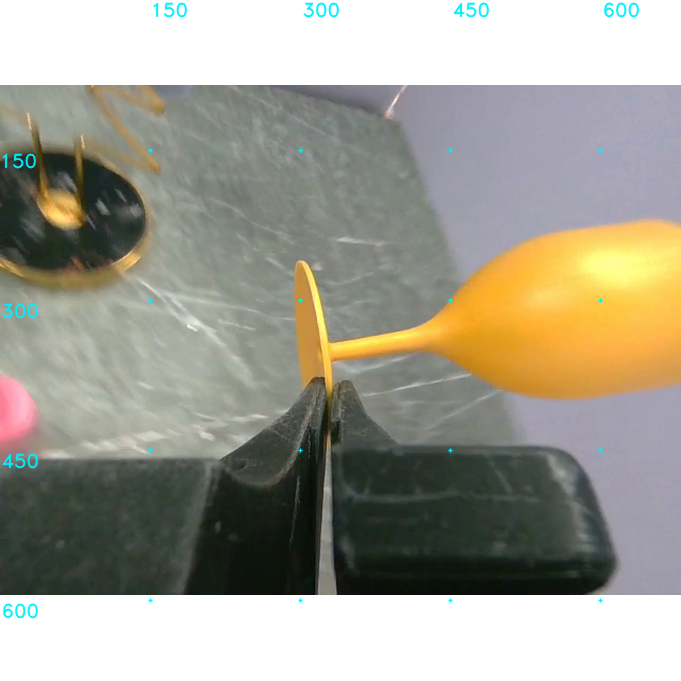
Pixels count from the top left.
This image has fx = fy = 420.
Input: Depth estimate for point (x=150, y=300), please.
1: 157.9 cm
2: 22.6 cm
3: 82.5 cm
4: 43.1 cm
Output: 4
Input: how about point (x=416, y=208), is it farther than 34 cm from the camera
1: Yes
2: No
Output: 1
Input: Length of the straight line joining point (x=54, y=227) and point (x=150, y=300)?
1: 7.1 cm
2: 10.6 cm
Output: 2
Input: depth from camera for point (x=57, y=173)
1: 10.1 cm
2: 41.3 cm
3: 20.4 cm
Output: 2
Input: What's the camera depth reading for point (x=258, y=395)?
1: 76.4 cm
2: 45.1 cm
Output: 2
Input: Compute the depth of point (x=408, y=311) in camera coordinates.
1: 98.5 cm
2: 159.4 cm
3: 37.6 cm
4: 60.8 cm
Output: 4
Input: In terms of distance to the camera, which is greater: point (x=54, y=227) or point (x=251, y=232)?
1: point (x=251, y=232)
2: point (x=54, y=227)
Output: 1
